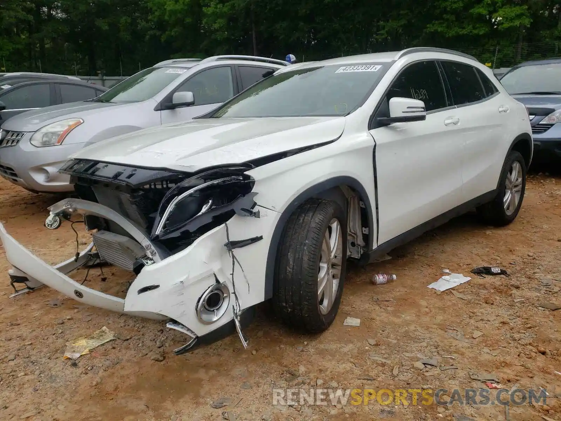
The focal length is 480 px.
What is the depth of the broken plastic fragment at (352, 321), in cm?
308.4
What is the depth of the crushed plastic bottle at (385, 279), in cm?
371.9
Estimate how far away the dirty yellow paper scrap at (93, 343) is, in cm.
289.3
